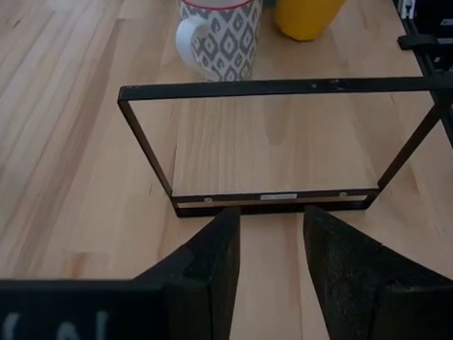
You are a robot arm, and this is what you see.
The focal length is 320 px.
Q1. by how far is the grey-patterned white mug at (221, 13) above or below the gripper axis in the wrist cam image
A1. Up by 9.0 centimetres.

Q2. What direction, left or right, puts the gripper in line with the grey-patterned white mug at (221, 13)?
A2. Left.

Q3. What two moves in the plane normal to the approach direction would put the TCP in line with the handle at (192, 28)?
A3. Left by 6.0 centimetres and up by 7.7 centimetres.

